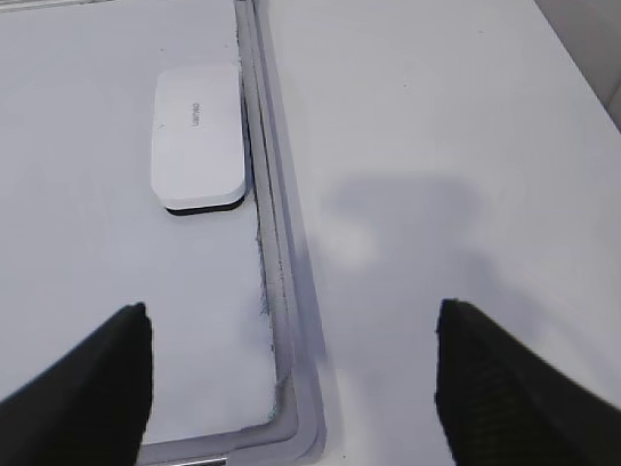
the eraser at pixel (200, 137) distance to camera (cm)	37
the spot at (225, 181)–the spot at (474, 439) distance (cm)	28
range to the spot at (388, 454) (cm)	29
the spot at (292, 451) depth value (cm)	28
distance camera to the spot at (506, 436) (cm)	9
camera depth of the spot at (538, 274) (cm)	35
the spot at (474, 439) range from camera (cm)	10
